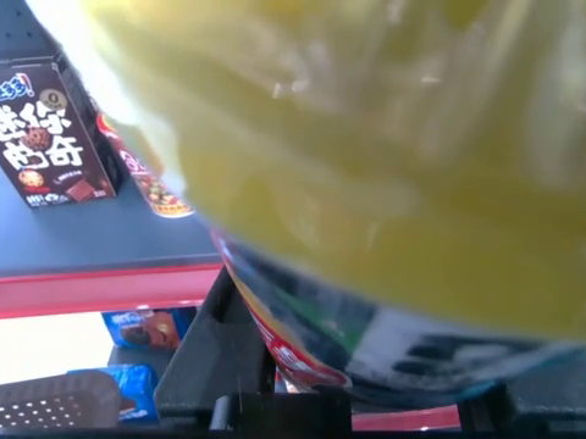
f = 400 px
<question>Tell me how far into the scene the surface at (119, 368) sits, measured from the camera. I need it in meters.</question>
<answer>Approx. 0.649 meters.</answer>
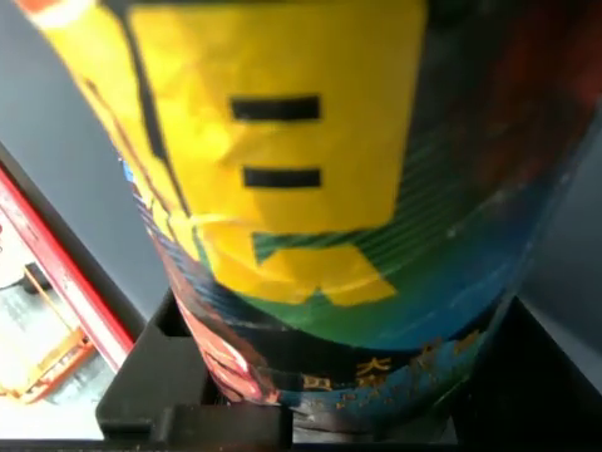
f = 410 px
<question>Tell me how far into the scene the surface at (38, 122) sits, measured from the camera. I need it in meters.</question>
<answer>Approx. 0.275 meters.</answer>
